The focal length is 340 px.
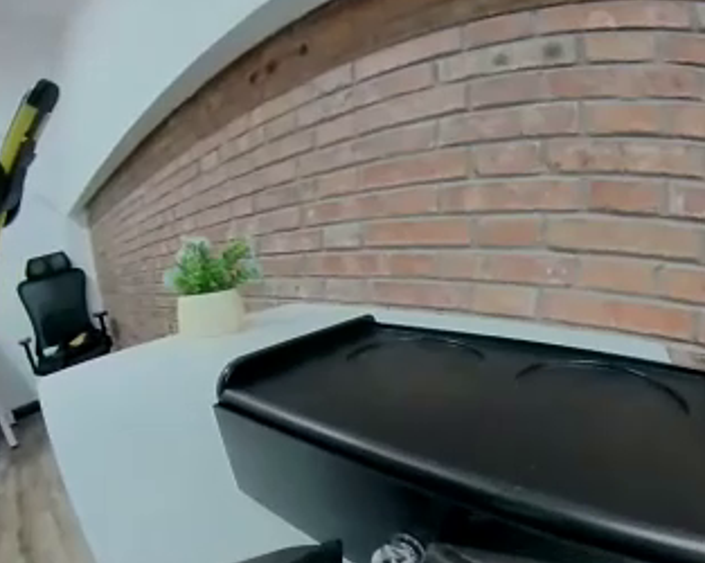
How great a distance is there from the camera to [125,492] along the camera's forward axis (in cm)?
20.0

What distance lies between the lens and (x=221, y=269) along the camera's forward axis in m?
0.69

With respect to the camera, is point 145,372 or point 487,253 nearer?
point 145,372

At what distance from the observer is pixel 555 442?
0.328 feet

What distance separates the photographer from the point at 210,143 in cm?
118.0

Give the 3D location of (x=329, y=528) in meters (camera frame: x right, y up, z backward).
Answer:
(-0.012, -0.111, -0.128)

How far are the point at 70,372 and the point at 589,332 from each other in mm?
913

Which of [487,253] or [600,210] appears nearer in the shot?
[600,210]

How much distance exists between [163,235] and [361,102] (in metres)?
1.23

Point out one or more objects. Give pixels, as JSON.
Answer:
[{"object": "small silver knob", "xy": [395, 561]}]

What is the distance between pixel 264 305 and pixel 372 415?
0.99 m

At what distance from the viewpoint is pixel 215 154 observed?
116.9 centimetres

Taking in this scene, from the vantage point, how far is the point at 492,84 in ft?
1.87

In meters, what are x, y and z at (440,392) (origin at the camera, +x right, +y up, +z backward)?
(0.040, -0.049, -0.143)

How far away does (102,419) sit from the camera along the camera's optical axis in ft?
1.06

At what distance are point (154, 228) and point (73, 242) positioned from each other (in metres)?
1.84

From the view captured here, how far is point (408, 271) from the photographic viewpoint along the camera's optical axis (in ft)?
2.38

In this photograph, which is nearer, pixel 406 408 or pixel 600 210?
pixel 406 408
